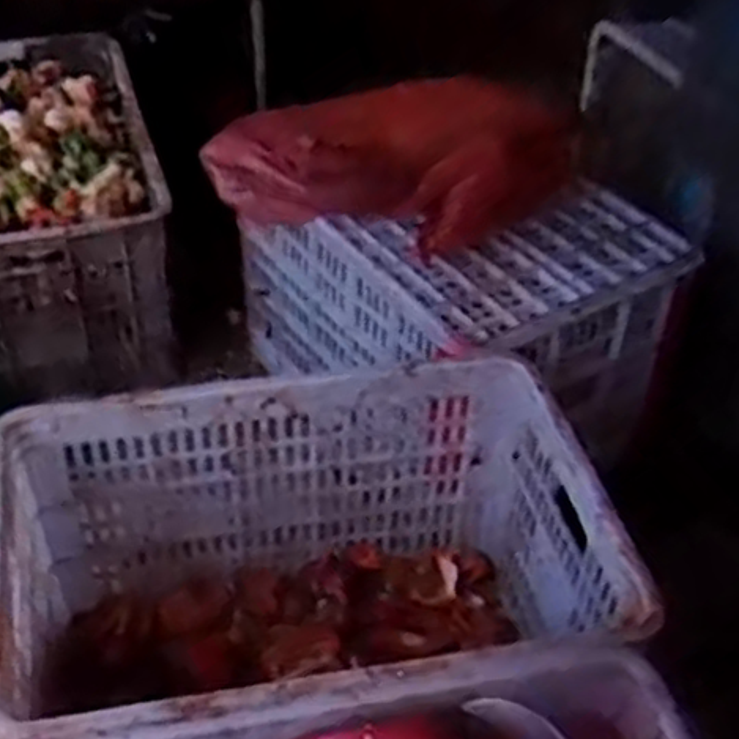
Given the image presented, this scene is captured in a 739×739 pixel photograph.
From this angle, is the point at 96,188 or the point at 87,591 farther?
the point at 96,188

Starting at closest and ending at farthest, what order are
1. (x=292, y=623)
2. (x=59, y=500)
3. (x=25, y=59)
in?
(x=59, y=500) → (x=292, y=623) → (x=25, y=59)

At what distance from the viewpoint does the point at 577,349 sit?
1142 mm

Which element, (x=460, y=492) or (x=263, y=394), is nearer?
(x=263, y=394)

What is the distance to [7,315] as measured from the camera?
1.24 m

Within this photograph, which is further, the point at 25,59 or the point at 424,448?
the point at 25,59

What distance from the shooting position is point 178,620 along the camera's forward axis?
41.83 inches

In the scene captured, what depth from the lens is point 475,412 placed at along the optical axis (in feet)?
3.37

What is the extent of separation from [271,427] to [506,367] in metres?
0.23

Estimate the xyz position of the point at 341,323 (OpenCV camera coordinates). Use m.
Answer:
(-0.033, -0.050, 1.207)

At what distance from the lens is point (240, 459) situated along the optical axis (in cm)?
101.2

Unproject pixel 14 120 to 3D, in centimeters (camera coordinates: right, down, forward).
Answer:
(-44.0, -30.5, 131.8)

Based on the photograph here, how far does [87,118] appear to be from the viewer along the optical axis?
1427 millimetres

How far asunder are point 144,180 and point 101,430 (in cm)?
44.6

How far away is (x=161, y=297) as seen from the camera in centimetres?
126.9

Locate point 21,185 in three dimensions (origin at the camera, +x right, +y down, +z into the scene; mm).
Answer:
(-424, -221, 1284)

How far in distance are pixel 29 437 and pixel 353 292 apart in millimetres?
396

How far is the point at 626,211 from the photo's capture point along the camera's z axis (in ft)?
3.99

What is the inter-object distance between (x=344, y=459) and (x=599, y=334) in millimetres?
315

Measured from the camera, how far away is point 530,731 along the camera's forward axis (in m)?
0.39

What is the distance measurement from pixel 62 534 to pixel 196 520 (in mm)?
135

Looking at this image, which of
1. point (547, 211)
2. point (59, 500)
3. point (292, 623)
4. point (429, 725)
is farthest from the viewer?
point (547, 211)
